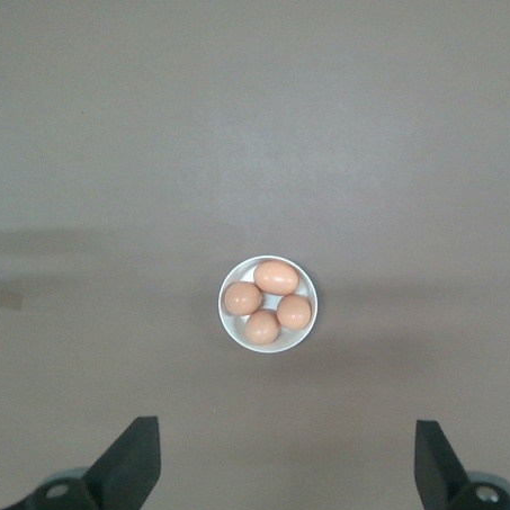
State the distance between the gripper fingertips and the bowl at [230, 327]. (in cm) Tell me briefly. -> Approximately 39 centimeters.
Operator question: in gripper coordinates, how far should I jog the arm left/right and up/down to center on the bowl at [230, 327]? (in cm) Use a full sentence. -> It's 10 centimeters to the left and 5 centimeters down in the gripper's frame.
